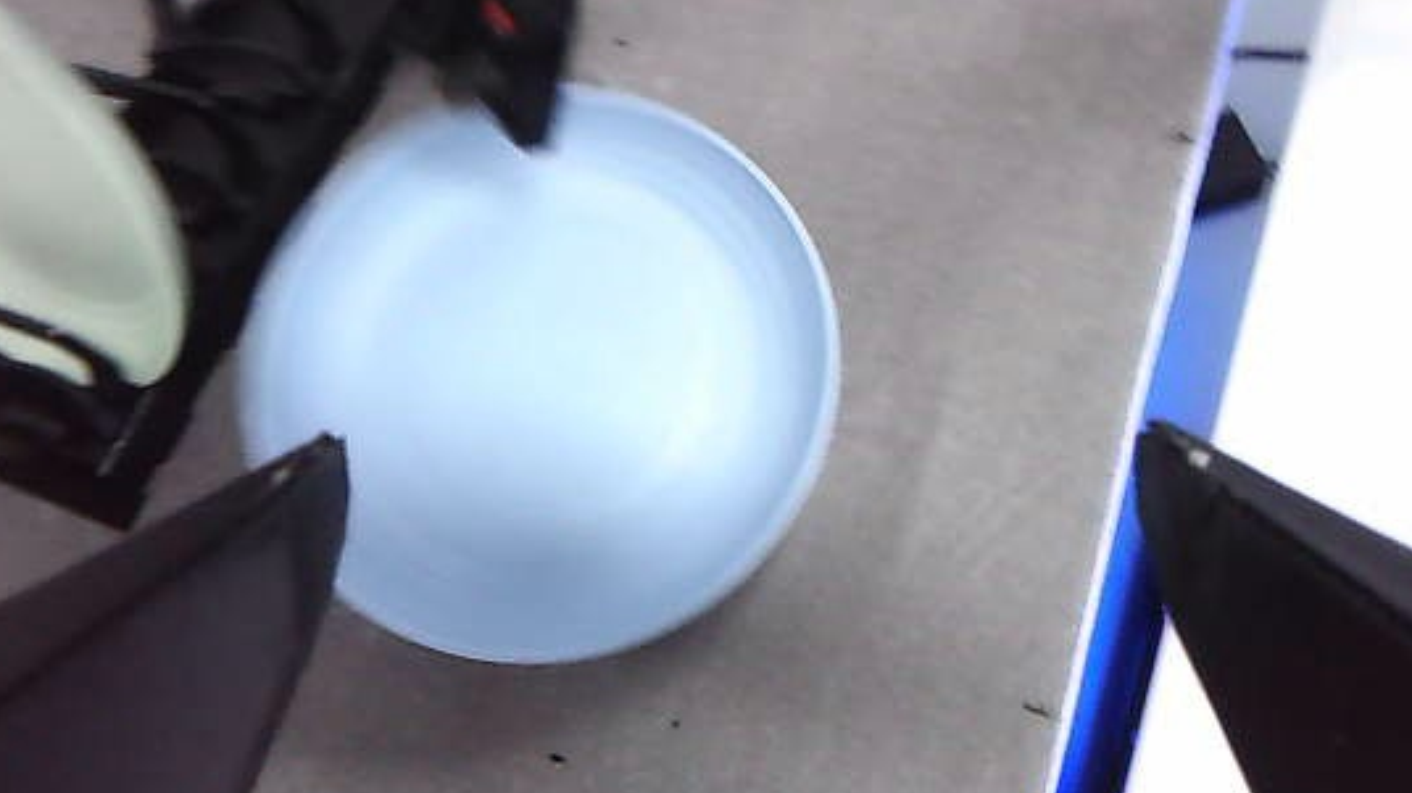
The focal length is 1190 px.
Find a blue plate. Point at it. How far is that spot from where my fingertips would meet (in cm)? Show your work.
Where the fingertips would meet: at (744, 467), depth ≈ 13.3 cm
Blue plate: at (570, 349), depth ≈ 42.7 cm
Ahead = object depth - fingertip depth = 42.7 - 13.3 = 29.4 cm
Right of the fingertips ≈ -6.2 cm
Down from the fingertips ≈ 1.7 cm
Distance = √(ahead² + right² + down²) = √(29.4² + (-6.2)² + 1.7²) = 30.1 cm
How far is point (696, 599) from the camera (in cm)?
37.4
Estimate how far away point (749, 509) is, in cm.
39.6
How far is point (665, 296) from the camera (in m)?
0.435
